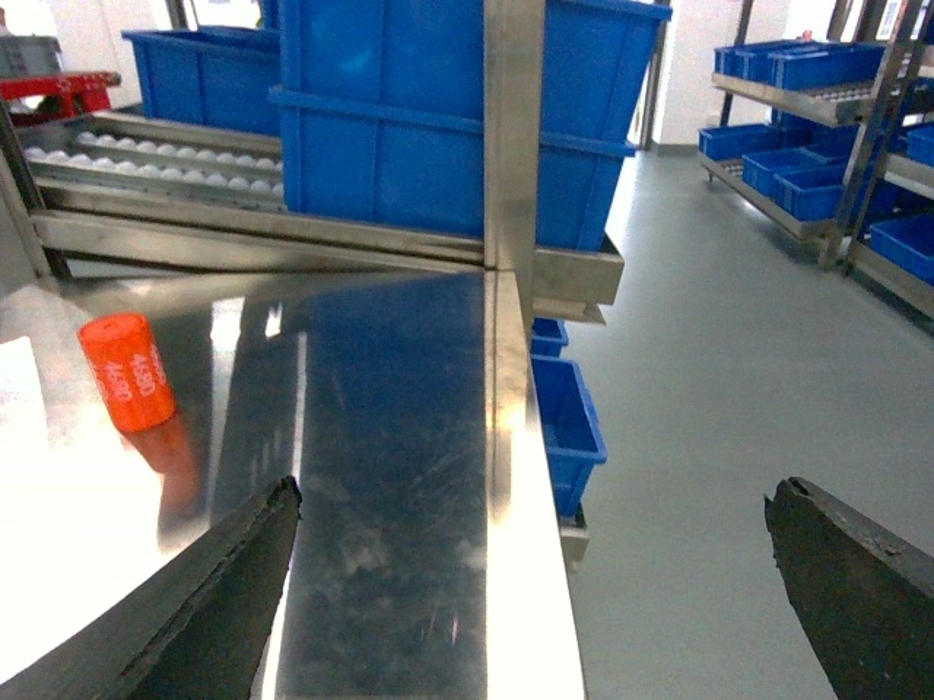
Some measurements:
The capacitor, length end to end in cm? 9.3
